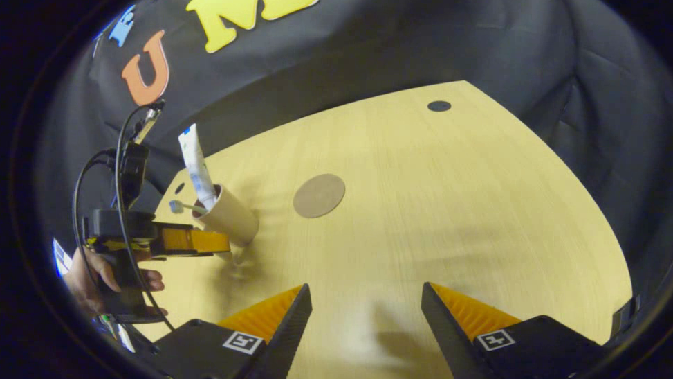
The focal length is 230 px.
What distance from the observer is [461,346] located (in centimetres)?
6.5

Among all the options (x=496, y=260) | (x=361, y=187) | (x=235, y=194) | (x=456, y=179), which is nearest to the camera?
(x=496, y=260)

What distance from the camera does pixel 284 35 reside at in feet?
1.370

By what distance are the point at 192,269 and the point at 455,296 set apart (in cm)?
48.1

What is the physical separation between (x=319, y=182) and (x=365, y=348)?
31.1 centimetres

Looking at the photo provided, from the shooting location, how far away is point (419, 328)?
19.1cm

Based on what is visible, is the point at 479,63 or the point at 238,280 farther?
the point at 479,63

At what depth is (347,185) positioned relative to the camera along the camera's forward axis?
377 mm

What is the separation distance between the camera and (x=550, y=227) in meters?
0.190

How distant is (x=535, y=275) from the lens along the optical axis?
0.166 meters

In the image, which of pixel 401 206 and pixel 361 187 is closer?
pixel 401 206

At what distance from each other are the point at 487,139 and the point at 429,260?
282 mm

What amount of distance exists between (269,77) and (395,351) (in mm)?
685

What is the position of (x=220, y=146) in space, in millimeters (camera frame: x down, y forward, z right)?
(-166, 687, -409)

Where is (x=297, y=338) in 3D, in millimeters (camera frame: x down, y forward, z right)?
(104, 108, -28)

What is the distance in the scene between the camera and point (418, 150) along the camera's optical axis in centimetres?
37.8

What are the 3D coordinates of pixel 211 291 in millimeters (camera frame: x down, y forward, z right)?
(206, 321, -238)

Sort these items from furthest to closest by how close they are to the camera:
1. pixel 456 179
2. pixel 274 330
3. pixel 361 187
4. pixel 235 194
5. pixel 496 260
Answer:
pixel 235 194
pixel 361 187
pixel 456 179
pixel 496 260
pixel 274 330

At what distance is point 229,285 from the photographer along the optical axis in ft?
1.045

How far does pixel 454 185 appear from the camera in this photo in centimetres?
30.2

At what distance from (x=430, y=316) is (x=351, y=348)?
0.494 feet

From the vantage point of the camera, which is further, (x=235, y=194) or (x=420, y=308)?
(x=235, y=194)

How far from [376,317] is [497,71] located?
0.705 metres
